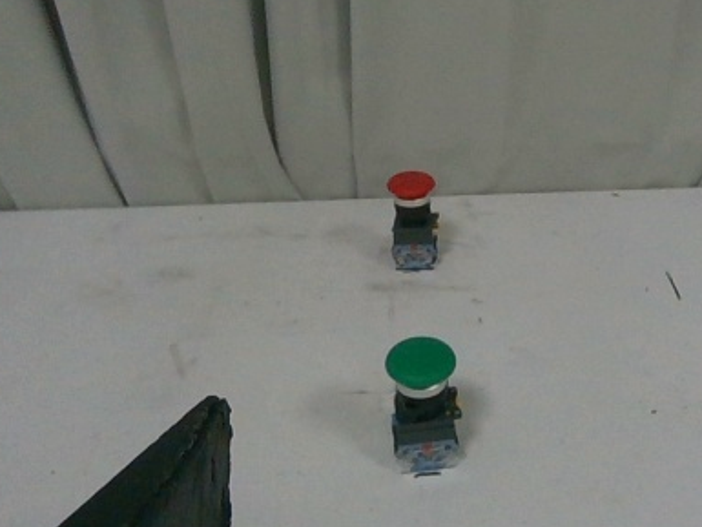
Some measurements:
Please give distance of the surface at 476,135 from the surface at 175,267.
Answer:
28.5 cm
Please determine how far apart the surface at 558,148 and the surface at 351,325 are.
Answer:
26.4 cm
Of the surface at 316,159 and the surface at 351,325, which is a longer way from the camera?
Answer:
the surface at 316,159
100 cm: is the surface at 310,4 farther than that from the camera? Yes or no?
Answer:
no
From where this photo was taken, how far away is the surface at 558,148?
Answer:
64.7 cm
